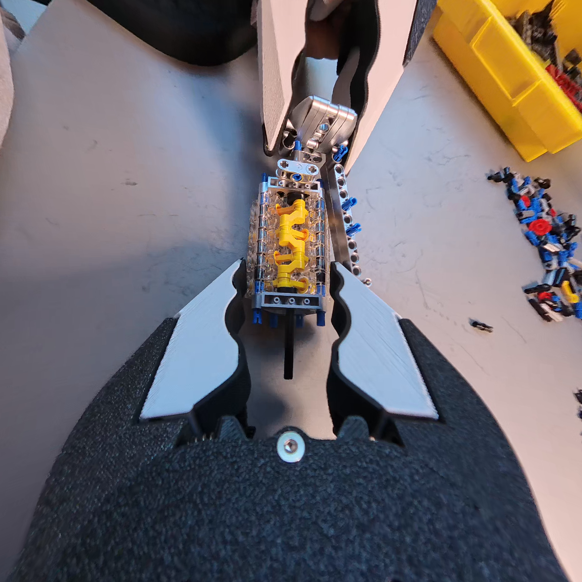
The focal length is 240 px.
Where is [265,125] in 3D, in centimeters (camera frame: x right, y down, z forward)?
(-1.4, -9.1, 13.4)

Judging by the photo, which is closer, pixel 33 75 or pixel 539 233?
pixel 33 75

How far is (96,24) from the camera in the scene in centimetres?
17.6

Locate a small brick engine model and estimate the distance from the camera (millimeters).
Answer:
[289,239], 133 millimeters

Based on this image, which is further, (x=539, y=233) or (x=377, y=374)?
(x=539, y=233)

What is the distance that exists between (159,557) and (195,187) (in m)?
0.17

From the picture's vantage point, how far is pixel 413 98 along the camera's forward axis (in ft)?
0.82

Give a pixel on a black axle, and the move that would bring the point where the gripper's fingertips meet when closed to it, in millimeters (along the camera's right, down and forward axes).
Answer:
(288, 346), offset (-1, 45, -17)

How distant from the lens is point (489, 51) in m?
0.24

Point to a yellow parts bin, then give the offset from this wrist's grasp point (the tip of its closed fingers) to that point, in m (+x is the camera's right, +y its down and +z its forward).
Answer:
(503, 78), offset (0.211, -0.195, 0.089)

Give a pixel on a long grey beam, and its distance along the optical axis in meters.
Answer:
[345, 220], 0.151 meters

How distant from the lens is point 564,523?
170 mm

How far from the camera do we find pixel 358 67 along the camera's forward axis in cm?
14.4

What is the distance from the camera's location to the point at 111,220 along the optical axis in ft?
0.47

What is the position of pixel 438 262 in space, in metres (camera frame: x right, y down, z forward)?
(0.122, -0.023, 0.202)

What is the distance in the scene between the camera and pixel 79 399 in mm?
119

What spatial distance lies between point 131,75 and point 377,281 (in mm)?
229

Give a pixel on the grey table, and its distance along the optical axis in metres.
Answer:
(126, 188), 0.152 metres

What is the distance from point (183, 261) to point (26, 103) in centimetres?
13.6

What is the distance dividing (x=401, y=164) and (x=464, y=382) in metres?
0.21

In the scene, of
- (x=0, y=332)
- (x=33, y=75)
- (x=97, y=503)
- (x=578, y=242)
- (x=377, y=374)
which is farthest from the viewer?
(x=578, y=242)

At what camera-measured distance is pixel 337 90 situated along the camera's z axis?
6.87 inches
